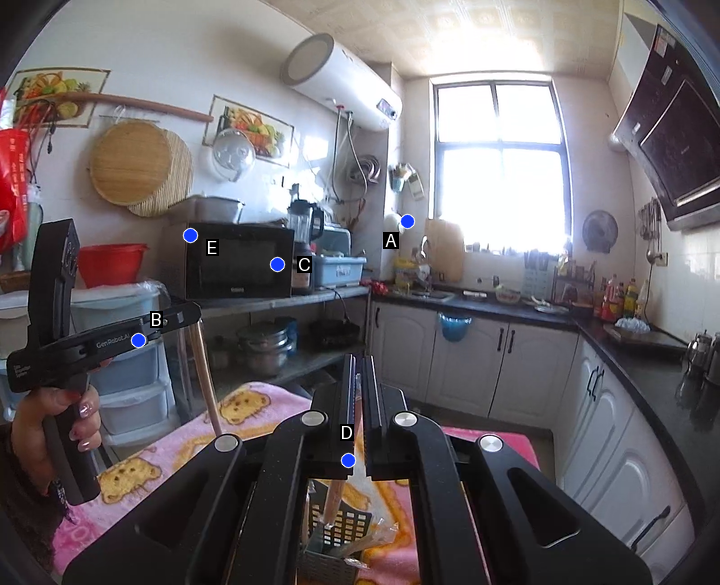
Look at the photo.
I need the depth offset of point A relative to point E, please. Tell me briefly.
About 54.3 inches.
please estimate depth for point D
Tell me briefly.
Roughly 2.6 inches.
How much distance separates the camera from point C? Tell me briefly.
The camera is 37.9 inches from point C.
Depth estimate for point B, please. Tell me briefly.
The camera is 5.3 inches from point B.
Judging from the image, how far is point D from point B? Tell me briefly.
They're about 6.1 inches apart.
